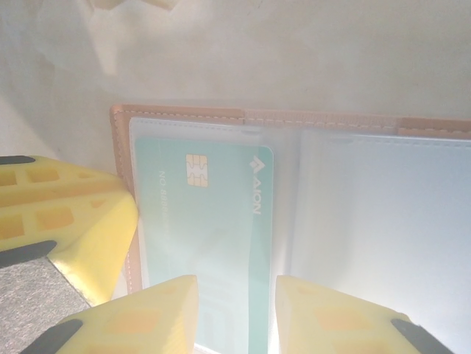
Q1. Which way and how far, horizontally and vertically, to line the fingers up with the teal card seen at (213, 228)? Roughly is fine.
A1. 8 millimeters left; 12 millimeters up.

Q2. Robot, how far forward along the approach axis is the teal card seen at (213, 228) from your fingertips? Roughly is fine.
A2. 16 millimeters.

